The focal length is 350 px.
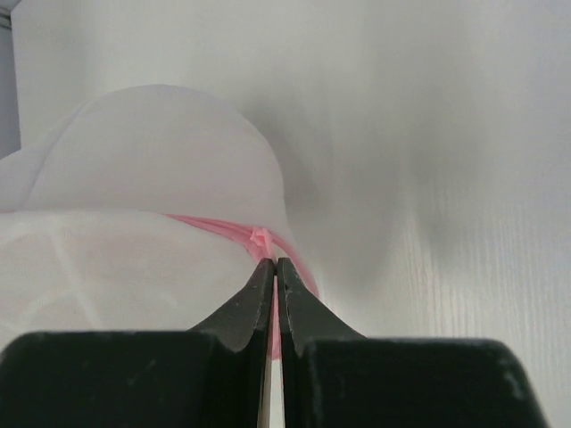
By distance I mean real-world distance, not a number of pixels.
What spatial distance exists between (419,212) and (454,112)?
2.74 inches

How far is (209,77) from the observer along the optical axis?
0.361 metres

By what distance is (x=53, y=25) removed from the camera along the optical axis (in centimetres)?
56.6

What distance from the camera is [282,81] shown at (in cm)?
30.7

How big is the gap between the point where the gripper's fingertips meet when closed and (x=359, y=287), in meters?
0.142

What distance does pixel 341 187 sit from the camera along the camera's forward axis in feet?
0.911

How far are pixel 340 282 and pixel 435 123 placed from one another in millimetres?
137

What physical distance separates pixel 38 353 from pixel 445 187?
9.51 inches

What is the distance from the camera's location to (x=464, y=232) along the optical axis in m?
0.228

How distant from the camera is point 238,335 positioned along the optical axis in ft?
0.233

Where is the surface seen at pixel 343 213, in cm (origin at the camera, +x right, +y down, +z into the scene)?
(4.6, -0.3, 27.8)

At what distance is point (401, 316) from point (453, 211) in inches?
3.33

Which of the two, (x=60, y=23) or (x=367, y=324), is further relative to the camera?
(x=60, y=23)

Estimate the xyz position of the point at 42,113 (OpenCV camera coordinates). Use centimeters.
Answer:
(-42.1, -17.9, 59.9)

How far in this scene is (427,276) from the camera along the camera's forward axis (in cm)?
24.3

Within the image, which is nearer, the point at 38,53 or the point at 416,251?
the point at 416,251

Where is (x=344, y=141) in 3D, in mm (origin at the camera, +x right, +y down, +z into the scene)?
(47, -60, 275)

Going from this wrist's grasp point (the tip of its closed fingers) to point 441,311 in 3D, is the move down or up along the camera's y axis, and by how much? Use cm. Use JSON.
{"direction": "down", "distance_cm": 4.5}

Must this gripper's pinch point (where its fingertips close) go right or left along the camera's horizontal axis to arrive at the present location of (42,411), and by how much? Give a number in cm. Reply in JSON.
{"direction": "left", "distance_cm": 1.7}

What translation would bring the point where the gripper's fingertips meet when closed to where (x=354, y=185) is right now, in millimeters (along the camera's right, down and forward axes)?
(57, -44, 122)

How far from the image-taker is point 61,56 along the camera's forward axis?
1.814 feet

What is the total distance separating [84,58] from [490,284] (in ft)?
1.924

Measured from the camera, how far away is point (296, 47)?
0.298m

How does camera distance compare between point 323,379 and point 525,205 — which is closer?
point 323,379

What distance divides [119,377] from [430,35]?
272 millimetres

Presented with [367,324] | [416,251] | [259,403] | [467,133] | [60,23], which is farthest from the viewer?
[60,23]

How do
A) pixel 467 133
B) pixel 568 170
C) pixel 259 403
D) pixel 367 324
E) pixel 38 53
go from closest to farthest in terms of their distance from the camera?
pixel 259 403 < pixel 568 170 < pixel 467 133 < pixel 367 324 < pixel 38 53
